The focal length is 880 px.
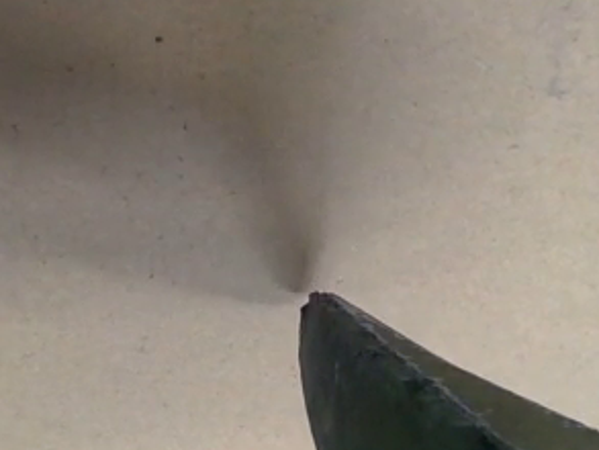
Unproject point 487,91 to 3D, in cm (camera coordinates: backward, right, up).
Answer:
(-13.6, 2.6, 2.0)

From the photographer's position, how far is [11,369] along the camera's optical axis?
0.520 ft

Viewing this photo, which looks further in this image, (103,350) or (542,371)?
(542,371)

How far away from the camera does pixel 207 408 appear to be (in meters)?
0.184

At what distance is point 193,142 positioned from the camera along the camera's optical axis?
12.7 cm

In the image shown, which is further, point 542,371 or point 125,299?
point 542,371

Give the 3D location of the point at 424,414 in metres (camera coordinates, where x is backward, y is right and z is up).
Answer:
(-0.103, 0.013, -0.020)

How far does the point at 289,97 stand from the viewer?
126mm

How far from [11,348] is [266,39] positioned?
76mm

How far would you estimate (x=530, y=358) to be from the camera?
7.87 inches

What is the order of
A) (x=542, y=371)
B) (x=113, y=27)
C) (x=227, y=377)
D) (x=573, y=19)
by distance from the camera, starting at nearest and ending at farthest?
(x=113, y=27)
(x=573, y=19)
(x=227, y=377)
(x=542, y=371)

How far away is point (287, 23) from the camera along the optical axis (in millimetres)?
116

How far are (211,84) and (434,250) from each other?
0.195 feet

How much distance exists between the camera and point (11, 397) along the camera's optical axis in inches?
6.53

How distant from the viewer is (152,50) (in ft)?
0.371

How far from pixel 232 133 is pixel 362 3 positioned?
0.086 ft

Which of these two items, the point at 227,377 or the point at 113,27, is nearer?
the point at 113,27

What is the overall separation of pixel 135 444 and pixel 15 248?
2.86 inches

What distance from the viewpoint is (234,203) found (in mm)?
139

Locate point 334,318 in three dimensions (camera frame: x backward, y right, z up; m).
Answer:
(-0.136, 0.004, -0.014)

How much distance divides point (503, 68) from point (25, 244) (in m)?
0.075

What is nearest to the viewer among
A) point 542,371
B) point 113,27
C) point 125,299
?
point 113,27
